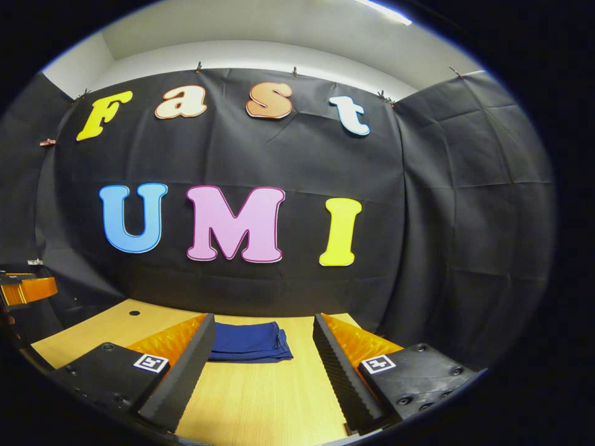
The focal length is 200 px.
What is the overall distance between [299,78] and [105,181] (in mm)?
1121

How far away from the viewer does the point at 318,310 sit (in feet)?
2.600

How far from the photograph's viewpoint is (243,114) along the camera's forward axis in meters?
0.710

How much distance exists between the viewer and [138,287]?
63.0 cm

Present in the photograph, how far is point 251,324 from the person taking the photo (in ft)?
2.244

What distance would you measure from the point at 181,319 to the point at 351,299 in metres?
0.745

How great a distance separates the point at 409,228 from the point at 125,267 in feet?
4.328

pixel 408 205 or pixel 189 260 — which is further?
pixel 408 205

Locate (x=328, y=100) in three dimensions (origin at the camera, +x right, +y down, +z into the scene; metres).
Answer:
(0.192, -0.710, 0.832)

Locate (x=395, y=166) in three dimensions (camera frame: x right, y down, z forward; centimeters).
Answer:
(52.6, -33.1, 91.3)

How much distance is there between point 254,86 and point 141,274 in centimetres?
111.8

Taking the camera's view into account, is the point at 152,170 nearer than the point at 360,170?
Yes

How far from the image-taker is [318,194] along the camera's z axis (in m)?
0.773

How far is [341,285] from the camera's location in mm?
795

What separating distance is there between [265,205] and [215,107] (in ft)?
1.772

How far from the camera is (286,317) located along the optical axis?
0.771 meters

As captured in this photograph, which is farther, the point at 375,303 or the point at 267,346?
the point at 375,303

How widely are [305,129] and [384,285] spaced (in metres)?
0.877

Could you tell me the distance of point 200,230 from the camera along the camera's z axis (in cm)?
65.8

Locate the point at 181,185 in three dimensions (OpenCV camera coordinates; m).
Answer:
(-0.432, -0.167, 0.644)

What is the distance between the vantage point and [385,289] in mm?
847
